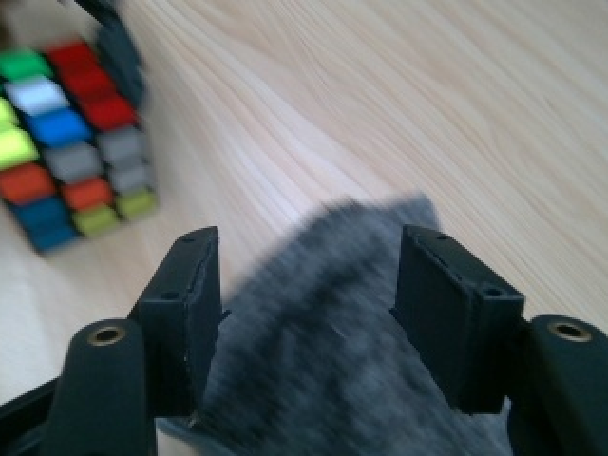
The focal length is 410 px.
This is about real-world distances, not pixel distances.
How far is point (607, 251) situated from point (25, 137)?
0.930 ft

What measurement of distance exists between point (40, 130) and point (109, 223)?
0.054 m

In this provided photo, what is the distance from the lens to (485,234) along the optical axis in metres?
0.226

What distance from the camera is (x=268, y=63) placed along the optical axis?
0.265 metres

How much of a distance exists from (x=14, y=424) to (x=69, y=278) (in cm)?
12.5

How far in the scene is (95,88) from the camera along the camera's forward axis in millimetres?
155

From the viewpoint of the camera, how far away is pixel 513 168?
0.843ft

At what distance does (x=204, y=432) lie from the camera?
0.473 feet

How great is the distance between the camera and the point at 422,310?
0.090 m

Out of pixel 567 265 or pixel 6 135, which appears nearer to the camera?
pixel 6 135

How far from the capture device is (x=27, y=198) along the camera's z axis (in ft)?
0.472

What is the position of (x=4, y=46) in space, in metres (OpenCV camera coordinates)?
(-0.176, -0.107, 0.229)

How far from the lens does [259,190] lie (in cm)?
21.2

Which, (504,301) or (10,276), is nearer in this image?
(504,301)

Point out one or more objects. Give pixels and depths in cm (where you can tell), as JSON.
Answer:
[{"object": "cube", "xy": [48, 141], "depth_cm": 13.7}, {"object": "cloth", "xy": [320, 380]}]

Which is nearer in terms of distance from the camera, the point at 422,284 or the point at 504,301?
the point at 504,301

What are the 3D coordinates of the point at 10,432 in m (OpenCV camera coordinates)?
(-0.043, 0.030, 0.057)

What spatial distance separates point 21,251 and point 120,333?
143mm
